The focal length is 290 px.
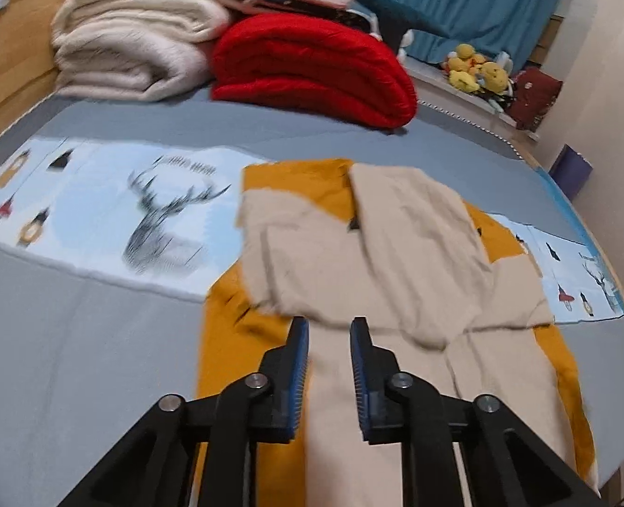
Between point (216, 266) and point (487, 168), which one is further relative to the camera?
point (487, 168)

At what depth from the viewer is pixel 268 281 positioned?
0.329 meters

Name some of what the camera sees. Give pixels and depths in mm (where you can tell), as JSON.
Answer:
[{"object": "grey mat", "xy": [75, 354]}, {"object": "folded red blanket", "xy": [313, 70], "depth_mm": 618}, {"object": "cream blanket", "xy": [131, 45], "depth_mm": 480}, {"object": "deer", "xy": [146, 239], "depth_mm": 350}]

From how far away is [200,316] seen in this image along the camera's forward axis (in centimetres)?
30.5

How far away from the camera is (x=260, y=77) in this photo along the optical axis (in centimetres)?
63.4

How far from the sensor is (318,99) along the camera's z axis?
68.7 centimetres

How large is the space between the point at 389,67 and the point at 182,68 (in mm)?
522

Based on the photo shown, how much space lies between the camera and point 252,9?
0.562 metres

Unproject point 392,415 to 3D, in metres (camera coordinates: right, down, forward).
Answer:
(0.021, 0.044, 0.067)

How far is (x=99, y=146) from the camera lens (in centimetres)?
45.3

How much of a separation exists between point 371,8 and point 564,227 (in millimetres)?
1014

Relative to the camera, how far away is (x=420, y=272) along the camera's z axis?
395 millimetres

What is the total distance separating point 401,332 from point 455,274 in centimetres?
14.0

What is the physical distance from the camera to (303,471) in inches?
8.27

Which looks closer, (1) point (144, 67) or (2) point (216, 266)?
(2) point (216, 266)

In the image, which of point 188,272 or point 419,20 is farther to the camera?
point 419,20

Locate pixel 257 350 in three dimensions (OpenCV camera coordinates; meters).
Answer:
(-0.058, 0.102, 0.285)

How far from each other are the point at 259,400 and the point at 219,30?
83.0 centimetres
